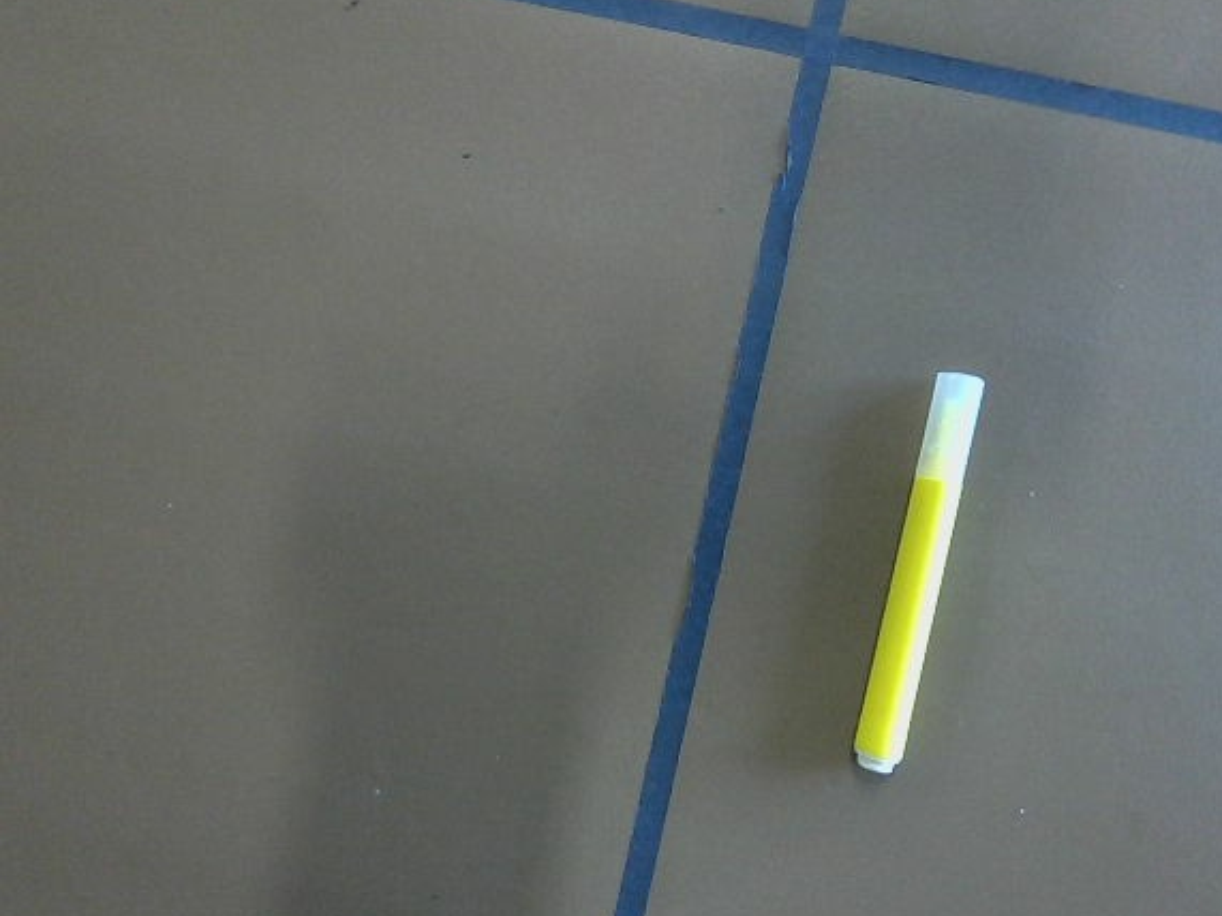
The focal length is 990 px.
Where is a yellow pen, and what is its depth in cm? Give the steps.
Pixel: (914, 583)
Edges: (874, 771), (961, 372)
Size in the image = √((961 − 874)² + (771 − 372)²) = 408 px
Real size ≈ 13.3 cm
Distance = focal length × real size ÷ size in the image = 990 × 13.3 ÷ 408 = 32.3 cm
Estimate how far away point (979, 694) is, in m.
0.33
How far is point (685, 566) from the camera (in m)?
0.34
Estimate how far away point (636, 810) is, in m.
0.34
